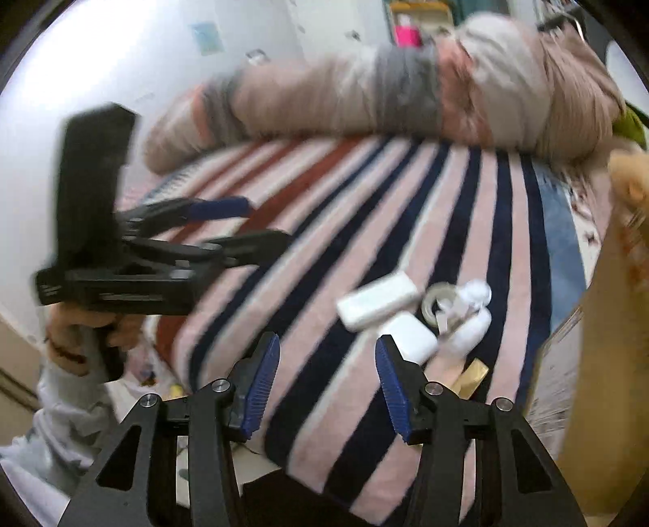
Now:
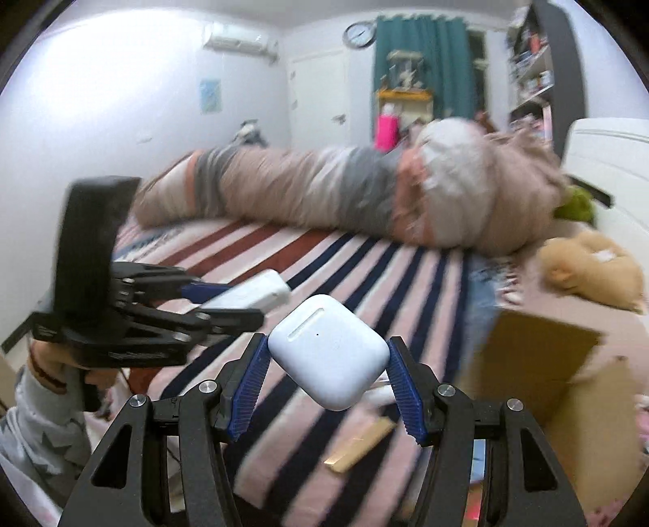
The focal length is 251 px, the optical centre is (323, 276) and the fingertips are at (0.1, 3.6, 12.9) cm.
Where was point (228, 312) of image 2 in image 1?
[242, 239]
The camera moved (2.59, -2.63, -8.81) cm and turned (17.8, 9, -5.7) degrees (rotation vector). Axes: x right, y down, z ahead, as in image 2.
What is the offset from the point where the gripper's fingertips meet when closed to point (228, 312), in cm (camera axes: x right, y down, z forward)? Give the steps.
In image 1: (242, 239)
Lens distortion: too large to triangulate
Estimated depth ≈ 16.1 cm
Right of the camera ≈ -6.5 cm
Down from the camera ≈ 2.4 cm
From the fingertips = (right, down, depth) - fingertips = (-6.5, 2.4, 16.1) - (0.1, 3.6, 12.9) = (-6.6, -1.2, 3.2) cm
Between the fingers? no
